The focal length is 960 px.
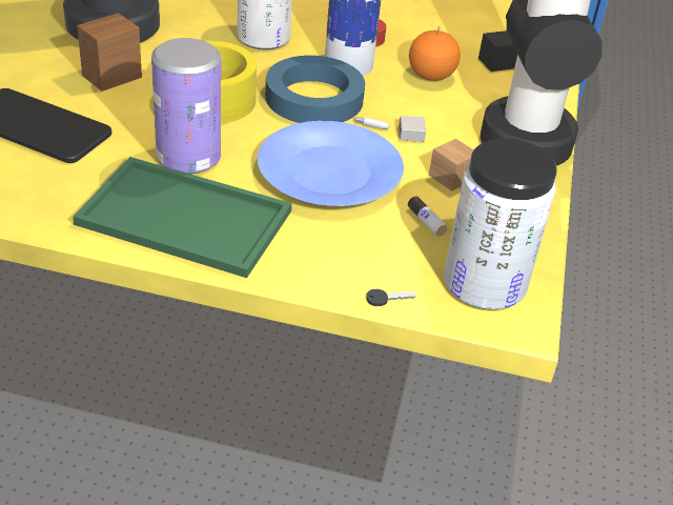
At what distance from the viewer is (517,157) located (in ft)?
2.627

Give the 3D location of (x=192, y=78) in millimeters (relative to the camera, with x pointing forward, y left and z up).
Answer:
(903, 134, 163)

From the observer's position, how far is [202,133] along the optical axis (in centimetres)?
94.7

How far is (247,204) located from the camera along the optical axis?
94.3 centimetres

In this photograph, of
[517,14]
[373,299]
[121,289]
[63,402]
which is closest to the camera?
[373,299]

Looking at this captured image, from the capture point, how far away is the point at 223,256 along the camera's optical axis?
882 millimetres

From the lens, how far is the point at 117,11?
1.152 meters

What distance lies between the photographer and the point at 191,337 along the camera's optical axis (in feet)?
5.546

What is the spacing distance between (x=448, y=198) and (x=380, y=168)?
7.7 centimetres

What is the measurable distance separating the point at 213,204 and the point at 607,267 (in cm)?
119.2

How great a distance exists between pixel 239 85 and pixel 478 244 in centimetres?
35.9

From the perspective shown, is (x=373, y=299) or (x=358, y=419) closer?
(x=373, y=299)

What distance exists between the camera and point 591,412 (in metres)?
1.631

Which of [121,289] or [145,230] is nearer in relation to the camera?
[145,230]

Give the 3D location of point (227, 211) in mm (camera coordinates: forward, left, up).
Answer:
(931, 105, 39)

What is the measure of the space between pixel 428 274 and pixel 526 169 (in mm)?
152

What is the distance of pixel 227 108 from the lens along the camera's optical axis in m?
1.044

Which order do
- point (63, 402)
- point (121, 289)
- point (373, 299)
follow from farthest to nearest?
point (121, 289) → point (63, 402) → point (373, 299)

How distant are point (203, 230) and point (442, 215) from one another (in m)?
0.237

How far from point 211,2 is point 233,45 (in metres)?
0.210

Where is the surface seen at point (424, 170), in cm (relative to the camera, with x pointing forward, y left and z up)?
(101.5, -9.3, 8.6)

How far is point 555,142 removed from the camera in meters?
1.015
